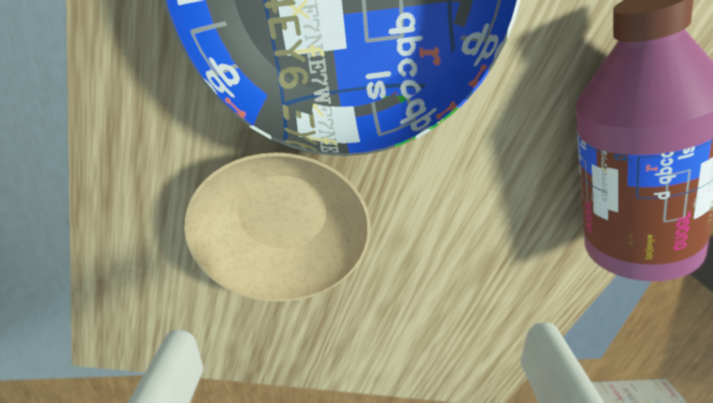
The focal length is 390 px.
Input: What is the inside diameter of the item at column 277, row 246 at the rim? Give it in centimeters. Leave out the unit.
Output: 10.3
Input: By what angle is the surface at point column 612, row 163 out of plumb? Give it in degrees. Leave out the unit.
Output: 28
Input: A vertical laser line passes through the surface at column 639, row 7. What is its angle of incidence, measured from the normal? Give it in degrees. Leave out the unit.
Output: 90
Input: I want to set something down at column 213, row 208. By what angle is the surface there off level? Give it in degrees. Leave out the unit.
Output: 39
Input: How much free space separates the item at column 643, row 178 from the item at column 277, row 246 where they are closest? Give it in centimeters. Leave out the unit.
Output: 12.7
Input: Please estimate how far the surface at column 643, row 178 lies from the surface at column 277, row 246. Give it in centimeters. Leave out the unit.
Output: 21.5
